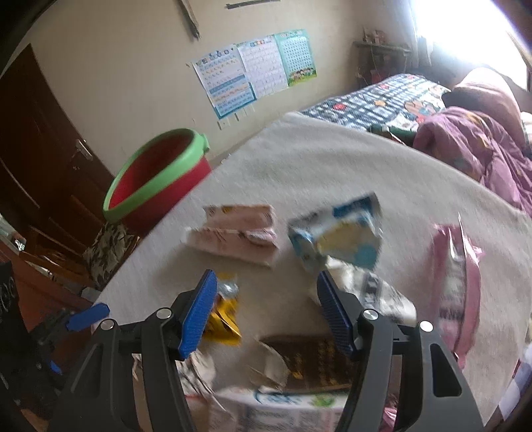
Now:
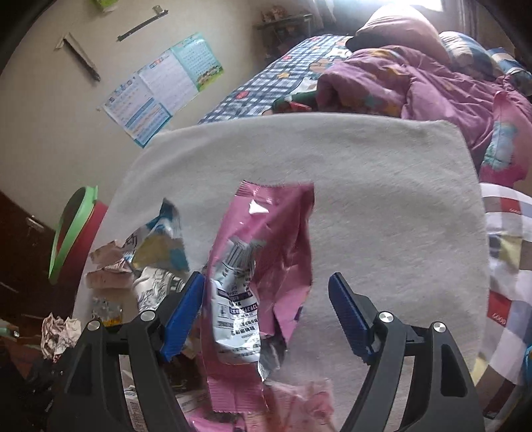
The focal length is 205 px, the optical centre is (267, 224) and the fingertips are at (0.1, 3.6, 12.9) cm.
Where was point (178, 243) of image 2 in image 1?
[376, 242]
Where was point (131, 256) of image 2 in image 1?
[309, 235]
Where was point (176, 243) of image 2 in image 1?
[375, 241]
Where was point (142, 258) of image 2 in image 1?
[329, 243]
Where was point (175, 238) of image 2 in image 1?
[376, 236]
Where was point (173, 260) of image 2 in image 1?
[357, 255]
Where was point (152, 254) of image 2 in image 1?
[335, 242]
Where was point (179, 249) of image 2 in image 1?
[374, 247]
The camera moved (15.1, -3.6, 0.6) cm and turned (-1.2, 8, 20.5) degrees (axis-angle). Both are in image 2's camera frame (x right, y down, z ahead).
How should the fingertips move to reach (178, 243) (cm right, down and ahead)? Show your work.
In image 1: (376, 242)
Lens distortion: too large to triangulate
Depth by eye ≈ 16.9 cm
Right of the camera ≈ -7.9 cm
Down from the camera ≈ 1.7 cm
Offset = (right, down, depth) - fingertips = (-7.9, 1.7, 16.9) - (0.1, 3.6, 12.9) = (-8.0, -1.9, 4.0) cm
Would the fingertips close on that exact spot? no
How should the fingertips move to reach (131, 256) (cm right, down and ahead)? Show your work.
In image 1: (309, 235)
Lens distortion: too large to triangulate
Depth by eye ≈ 17.4 cm
Right of the camera ≈ -13.8 cm
Down from the camera ≈ 3.2 cm
Offset = (right, down, depth) - fingertips = (-13.8, 3.2, 17.4) - (0.1, 3.6, 12.9) = (-13.9, -0.4, 4.5) cm
Would the fingertips close on that exact spot? no
